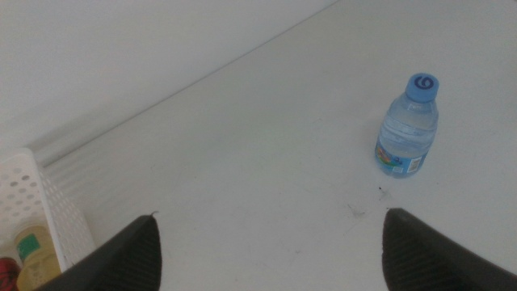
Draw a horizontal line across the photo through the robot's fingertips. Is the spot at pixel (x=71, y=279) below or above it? below
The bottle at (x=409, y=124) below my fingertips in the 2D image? no
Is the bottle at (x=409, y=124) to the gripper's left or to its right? right
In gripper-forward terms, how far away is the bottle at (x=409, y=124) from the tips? 31.0 centimetres
